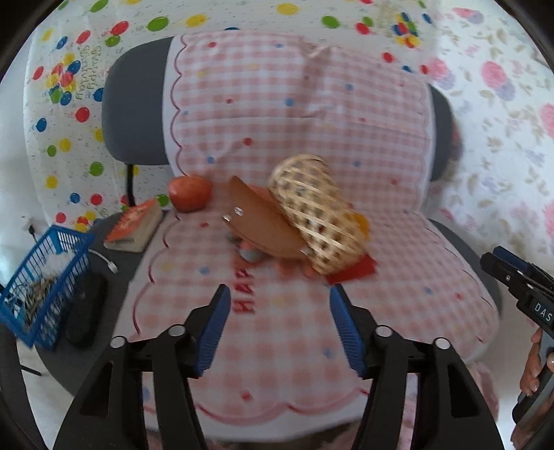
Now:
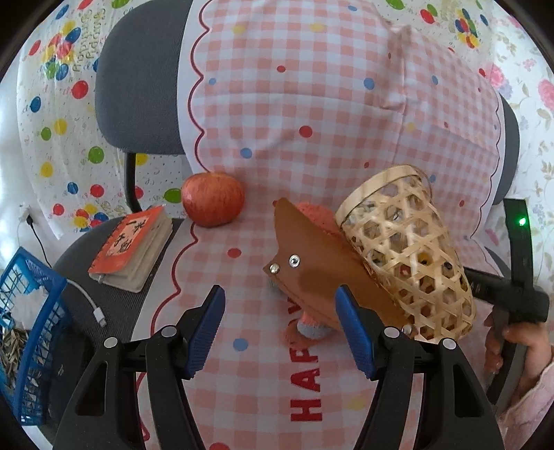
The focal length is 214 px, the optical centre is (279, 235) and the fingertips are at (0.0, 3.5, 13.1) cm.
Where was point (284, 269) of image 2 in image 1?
[234, 217]
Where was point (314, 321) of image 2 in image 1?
[251, 248]
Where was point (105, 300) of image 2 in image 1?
[116, 259]
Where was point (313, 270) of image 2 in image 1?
[251, 217]
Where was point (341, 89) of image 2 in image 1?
[269, 109]
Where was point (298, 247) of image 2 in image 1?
[243, 204]
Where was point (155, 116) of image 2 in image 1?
[147, 137]
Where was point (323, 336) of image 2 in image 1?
[257, 259]
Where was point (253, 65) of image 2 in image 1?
[211, 99]
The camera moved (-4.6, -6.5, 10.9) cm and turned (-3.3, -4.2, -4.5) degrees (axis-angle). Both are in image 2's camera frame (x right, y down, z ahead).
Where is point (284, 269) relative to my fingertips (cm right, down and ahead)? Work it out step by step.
Match in image 1: (234, 217)
Lens distortion: small
Without the rotation = (234, 217) rotated by (3.3, 4.2, 4.5) degrees = (252, 202)
Parallax in y = 202 - 269 = -67 px
Pixels from centre = 202 - 235 = -33 px
Depth = (focal length * move down - pixels from centre * move ahead) / parallax = (214 * (-6.5) - (-33) * 10.9) / (-67) = (-1391 - (-359.7)) / (-67) = -1031.3 / (-67) = 15.4 cm
Right of the camera = (x - centre x) * depth / focal length = (284 - 279) * 15.4 / 214 = 0.4 cm
Down from the camera = (y - centre y) * depth / focal length = (269 - 235) * 15.4 / 214 = 2.4 cm
Offset = (right, down, depth) - fingertips = (0.4, 2.4, 15.4) - (0.0, 3.5, 13.1) = (0.4, -1.1, 2.3) cm
Would the fingertips close on that exact spot? no
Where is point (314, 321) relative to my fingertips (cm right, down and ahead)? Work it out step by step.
Match in image 1: (251, 248)
Lens distortion: too large to triangulate
Estimated depth ≈ 14.8 cm
Right of the camera ≈ 2.6 cm
Down from the camera ≈ 6.4 cm
Offset = (right, down, depth) - fingertips = (2.6, 6.4, 14.8) - (0.0, 3.5, 13.1) = (2.6, 2.9, 1.7) cm
Would the fingertips close on that exact spot? no
